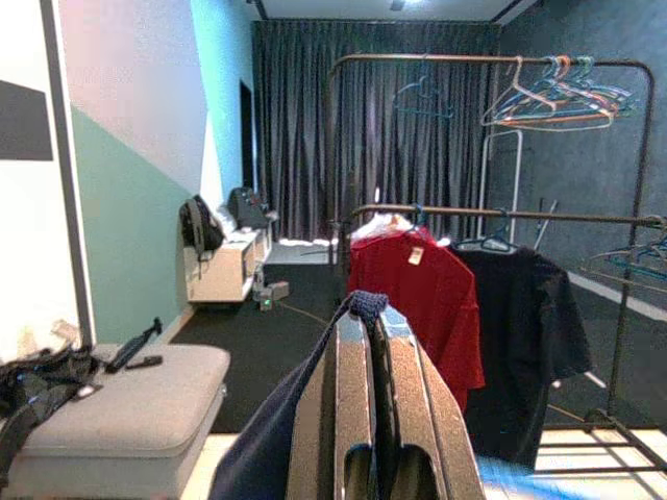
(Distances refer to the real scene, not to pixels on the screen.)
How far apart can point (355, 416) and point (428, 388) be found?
0.01 m

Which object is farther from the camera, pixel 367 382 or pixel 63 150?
pixel 63 150

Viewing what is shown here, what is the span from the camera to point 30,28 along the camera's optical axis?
118.8 centimetres

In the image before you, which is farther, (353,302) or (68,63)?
(68,63)

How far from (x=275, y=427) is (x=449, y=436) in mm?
44

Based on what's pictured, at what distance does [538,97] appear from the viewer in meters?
1.10

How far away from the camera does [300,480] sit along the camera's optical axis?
2.50 inches

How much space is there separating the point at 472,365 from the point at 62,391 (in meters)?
1.04

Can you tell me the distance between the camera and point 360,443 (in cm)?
6.5

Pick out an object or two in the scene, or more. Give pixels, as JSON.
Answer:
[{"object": "clothes rail", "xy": [491, 60]}, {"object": "red shirt", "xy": [416, 303]}]

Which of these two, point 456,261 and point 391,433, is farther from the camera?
point 456,261

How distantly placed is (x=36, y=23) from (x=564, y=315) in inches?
64.22

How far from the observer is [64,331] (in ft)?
3.81

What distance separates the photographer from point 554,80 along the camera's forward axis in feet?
3.68

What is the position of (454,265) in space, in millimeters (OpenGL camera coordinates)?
(314, -37, -1095)

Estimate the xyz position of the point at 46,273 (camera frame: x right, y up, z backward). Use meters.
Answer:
(-0.848, -0.066, -1.237)

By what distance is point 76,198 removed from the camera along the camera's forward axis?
4.537 ft

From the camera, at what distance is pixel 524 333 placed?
1.09m
